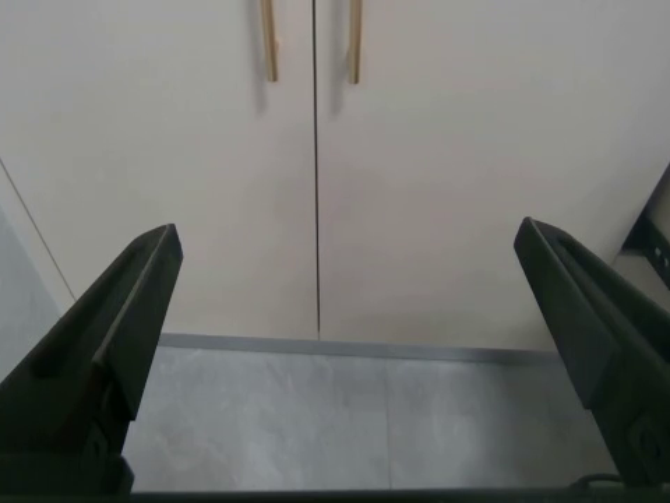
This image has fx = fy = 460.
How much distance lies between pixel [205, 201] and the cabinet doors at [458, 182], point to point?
32.7 cm
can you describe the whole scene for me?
the camera is facing a pair of closed, pale cabinet doors with two vertical gold-toned handles near the top. below them is a grey tiled floor, and two dark gripper fingers reach in from the left and right sides.
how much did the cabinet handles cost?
i can't tell what the handles cost from a photo.
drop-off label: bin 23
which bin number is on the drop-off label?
the drop-off label says bin 23.
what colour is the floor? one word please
grey
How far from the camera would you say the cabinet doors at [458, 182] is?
57.3 cm
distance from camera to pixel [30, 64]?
47.9 cm
